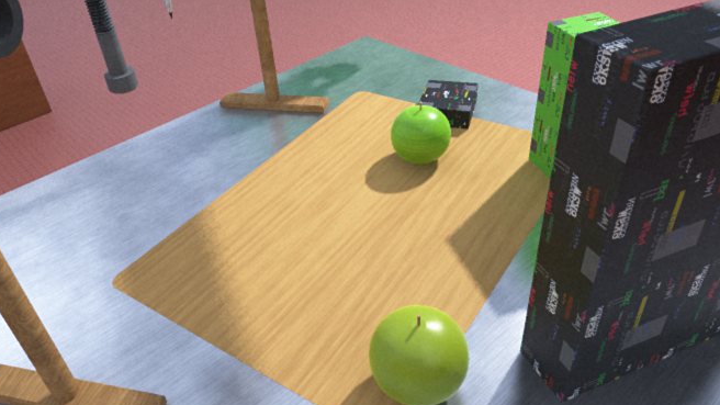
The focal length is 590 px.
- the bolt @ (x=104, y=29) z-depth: 453mm.
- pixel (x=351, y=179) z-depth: 698mm.
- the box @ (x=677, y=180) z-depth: 346mm.
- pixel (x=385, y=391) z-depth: 433mm.
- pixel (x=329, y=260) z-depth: 588mm.
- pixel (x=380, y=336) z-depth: 434mm.
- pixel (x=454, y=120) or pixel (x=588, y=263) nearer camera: Pixel (x=588, y=263).
